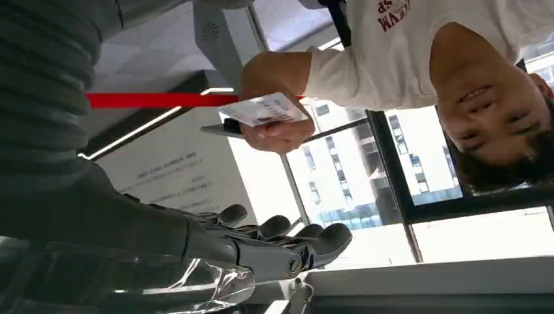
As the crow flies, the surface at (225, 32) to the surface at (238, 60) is 0.13 metres.
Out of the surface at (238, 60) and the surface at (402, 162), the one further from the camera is the surface at (402, 162).
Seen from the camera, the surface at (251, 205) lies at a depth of 3.24 metres.
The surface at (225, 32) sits 1.19 metres from the camera.
